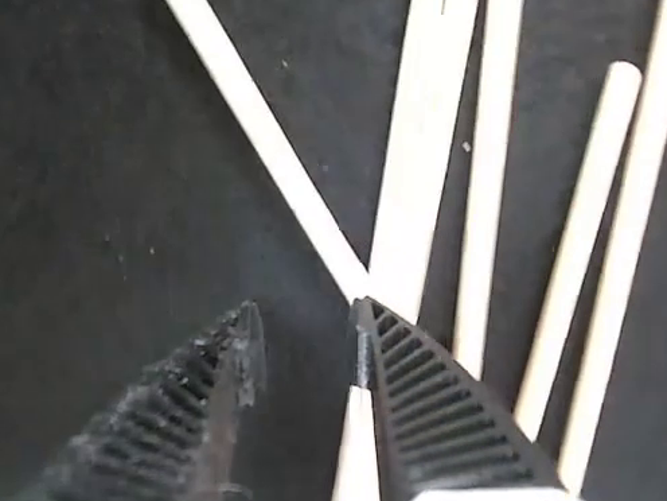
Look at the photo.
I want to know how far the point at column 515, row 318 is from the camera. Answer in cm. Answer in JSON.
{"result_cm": 13.8}
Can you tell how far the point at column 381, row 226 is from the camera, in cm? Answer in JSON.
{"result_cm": 12.9}
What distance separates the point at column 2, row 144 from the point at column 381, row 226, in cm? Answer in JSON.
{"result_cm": 7.6}
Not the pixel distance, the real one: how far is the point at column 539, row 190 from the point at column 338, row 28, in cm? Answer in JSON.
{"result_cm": 5.4}
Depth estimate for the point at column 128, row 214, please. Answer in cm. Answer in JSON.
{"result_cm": 12.2}
